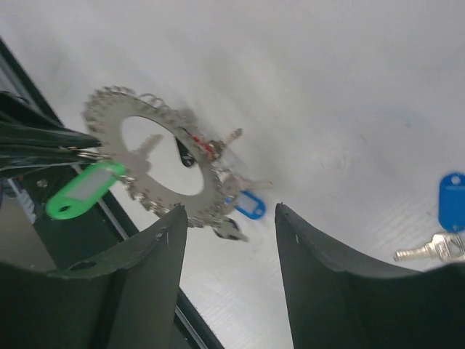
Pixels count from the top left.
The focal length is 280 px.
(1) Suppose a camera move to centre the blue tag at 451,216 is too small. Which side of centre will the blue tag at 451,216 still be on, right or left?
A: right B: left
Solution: A
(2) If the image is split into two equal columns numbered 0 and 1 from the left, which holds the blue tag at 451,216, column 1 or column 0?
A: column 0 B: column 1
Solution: B
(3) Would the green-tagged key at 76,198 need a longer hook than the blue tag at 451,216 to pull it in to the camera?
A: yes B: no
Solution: B
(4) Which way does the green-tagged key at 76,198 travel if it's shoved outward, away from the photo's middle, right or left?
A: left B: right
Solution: A
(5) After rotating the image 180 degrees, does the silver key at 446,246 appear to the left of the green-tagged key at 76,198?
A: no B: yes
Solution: B
